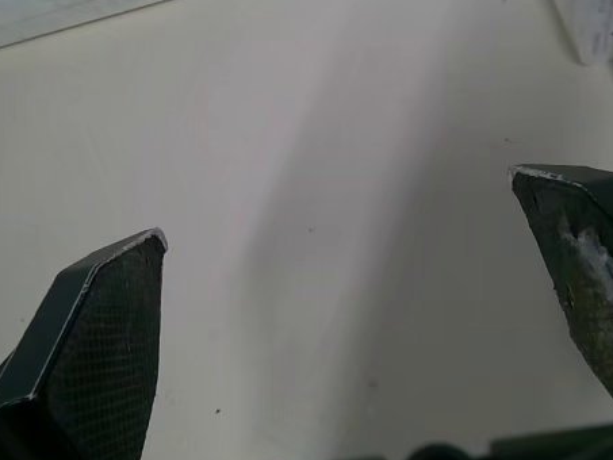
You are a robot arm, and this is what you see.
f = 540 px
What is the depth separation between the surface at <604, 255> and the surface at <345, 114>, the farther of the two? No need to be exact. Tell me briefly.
Estimated 10 cm.

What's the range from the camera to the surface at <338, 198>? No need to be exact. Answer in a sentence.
Its depth is about 17 cm.

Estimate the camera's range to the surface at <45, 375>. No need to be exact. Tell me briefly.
Looks like 6 cm.

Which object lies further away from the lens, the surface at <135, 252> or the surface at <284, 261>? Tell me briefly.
The surface at <284, 261>.

